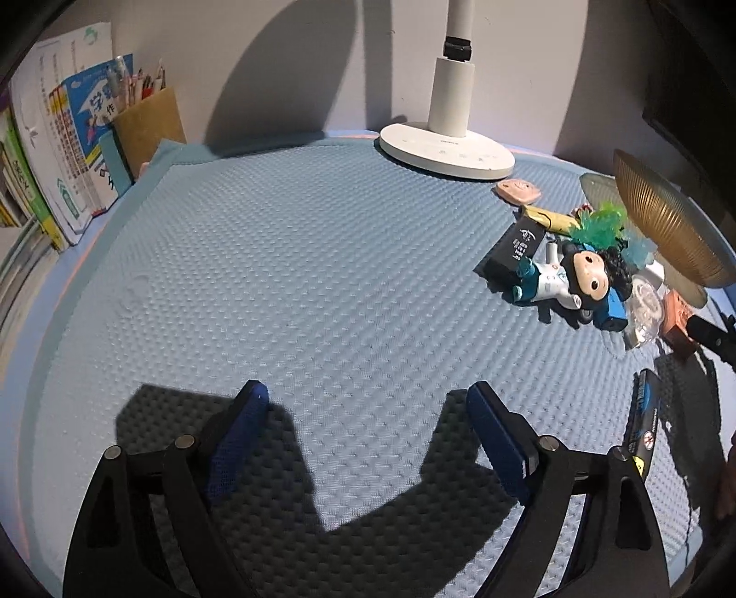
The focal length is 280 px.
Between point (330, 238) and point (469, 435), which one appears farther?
point (330, 238)

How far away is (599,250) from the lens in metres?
0.16

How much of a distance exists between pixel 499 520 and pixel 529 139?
500 mm

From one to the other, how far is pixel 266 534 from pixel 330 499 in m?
0.03

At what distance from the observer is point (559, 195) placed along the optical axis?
0.811 ft

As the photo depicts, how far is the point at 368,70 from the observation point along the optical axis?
27.5cm

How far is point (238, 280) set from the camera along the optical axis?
15.6 cm

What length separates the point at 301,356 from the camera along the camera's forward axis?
0.13 m

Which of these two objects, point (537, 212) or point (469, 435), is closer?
point (469, 435)

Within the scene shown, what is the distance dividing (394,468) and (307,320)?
83 mm

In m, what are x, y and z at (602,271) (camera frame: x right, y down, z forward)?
(0.144, -0.022, 0.124)

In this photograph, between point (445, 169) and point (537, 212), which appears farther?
point (445, 169)

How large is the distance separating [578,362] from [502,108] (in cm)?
38.7

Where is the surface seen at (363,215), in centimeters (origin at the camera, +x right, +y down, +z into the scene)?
(-0.1, -6.7, 19.7)

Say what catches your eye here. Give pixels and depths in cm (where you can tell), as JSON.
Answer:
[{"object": "dark flat packet", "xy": [642, 419]}, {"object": "black box", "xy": [515, 249], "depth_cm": 16.3}, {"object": "brown pencil holder", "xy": [147, 124]}, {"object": "doll", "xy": [566, 276], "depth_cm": 13.4}]

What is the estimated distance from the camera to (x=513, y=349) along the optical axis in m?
0.13

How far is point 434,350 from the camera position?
0.437ft

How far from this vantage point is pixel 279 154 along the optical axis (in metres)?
0.26
